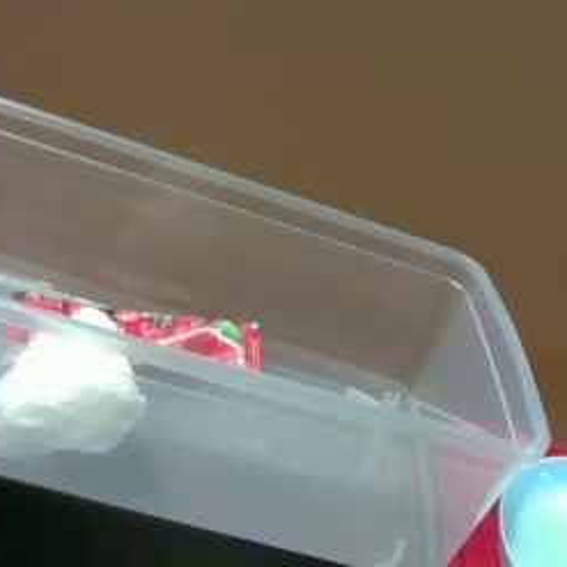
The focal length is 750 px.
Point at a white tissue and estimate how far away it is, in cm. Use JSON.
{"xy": [65, 402], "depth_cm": 25.7}
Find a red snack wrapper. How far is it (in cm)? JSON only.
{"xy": [223, 340], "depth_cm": 41.8}
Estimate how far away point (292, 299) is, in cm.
42.8
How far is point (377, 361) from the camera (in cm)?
45.5
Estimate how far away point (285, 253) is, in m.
0.414
